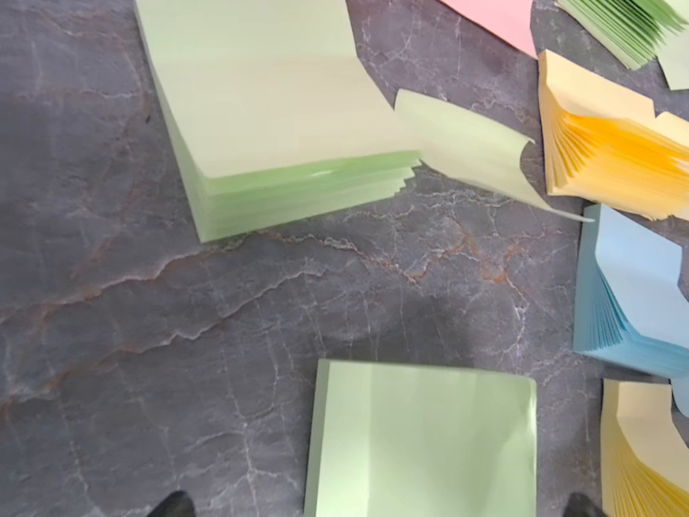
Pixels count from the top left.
[INFO] the spot at (343,75)–the spot at (201,316) distance (metres): 0.10
[INFO] the spot at (387,316)–the spot at (181,201) distance (metres): 0.09
[INFO] the spot at (40,9)–the spot at (382,86) distance (metres): 0.12
[INFO] the spot at (181,201)-the spot at (382,86) closer to camera: spot at (181,201)
